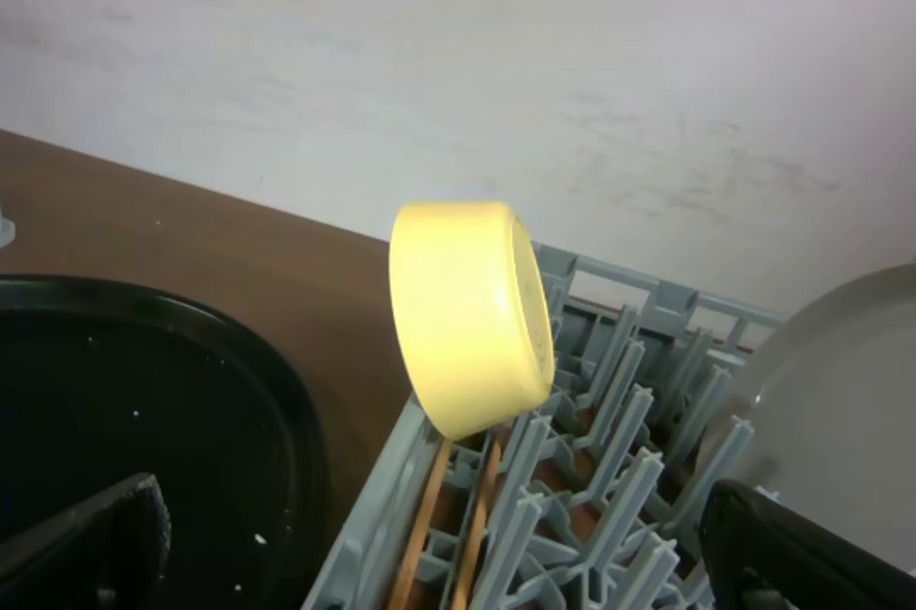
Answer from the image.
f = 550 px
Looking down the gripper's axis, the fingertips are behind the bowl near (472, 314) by 4.3in.
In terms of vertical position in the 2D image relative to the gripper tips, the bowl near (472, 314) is further up.
